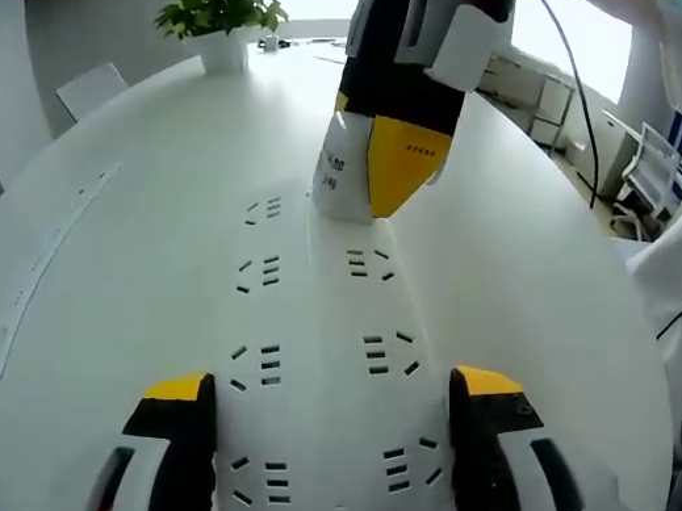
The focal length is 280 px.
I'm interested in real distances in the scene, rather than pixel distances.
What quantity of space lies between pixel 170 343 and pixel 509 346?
0.617ft

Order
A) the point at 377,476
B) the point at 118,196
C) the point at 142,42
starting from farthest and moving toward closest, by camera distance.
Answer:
the point at 142,42 → the point at 118,196 → the point at 377,476

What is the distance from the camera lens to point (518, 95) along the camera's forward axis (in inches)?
58.40

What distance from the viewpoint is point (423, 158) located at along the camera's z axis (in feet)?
0.323

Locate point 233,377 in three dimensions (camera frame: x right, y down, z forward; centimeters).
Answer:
(-4.0, 4.7, 9.3)

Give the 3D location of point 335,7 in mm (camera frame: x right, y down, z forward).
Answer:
(-4, -1719, 1355)

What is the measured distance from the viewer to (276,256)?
0.426ft

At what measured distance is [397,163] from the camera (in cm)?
10.1

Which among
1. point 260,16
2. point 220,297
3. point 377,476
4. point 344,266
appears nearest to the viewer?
point 377,476

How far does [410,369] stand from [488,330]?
69 millimetres

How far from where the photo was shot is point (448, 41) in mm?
64

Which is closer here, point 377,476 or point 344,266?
point 377,476

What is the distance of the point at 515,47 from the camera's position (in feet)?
4.487

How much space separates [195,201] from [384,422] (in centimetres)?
21.0

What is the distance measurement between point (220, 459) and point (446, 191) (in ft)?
0.771

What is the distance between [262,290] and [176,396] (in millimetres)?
59

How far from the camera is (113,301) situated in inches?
5.46

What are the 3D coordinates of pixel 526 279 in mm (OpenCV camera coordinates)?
(128, 17, 161)

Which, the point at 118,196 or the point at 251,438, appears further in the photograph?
the point at 118,196

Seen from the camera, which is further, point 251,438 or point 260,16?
point 260,16

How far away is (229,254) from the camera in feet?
0.556

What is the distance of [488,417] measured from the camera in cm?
6.7

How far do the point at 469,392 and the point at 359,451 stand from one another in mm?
43
